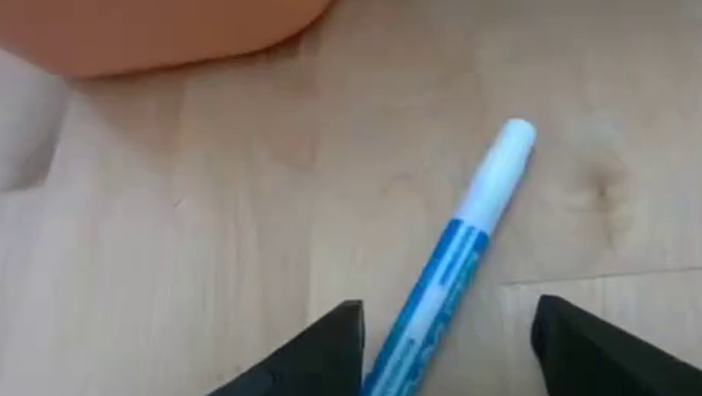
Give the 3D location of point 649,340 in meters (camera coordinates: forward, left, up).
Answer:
(0.097, -0.062, -0.029)

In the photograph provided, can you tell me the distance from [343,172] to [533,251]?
0.178ft

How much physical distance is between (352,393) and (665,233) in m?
0.076

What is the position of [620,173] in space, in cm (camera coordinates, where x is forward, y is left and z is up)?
(11.2, -6.2, 0.6)

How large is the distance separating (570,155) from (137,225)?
0.405 feet

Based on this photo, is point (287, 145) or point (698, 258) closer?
point (698, 258)

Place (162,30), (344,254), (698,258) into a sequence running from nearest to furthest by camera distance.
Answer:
(698,258) < (344,254) < (162,30)

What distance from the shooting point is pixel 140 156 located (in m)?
0.166

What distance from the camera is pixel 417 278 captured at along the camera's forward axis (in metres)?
0.119

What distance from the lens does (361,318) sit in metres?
0.100

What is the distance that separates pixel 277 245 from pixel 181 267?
30 mm

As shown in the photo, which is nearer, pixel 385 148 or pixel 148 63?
pixel 385 148

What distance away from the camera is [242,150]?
153 millimetres

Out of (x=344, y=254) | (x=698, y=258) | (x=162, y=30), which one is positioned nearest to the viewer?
(x=698, y=258)

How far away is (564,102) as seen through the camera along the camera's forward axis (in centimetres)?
12.3

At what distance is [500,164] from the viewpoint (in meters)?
0.115

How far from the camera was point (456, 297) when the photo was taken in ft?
0.355

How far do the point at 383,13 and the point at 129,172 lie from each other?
9.2 centimetres

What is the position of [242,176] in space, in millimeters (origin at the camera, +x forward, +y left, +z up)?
(149, 31, 6)

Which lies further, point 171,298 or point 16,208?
point 16,208

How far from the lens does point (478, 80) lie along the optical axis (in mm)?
134

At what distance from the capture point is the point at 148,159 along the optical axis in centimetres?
16.5
